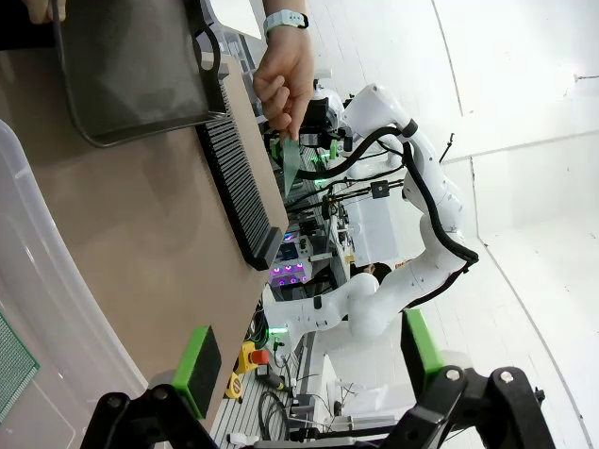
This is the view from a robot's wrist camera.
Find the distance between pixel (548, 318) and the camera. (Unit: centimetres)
289.3 centimetres
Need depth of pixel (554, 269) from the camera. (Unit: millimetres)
3487 millimetres
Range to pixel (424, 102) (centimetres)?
397.0 centimetres
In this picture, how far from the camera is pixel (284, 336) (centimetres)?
104.1 centimetres
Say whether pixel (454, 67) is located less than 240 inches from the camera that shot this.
Yes
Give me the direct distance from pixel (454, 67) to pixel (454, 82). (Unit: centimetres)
19.9 centimetres
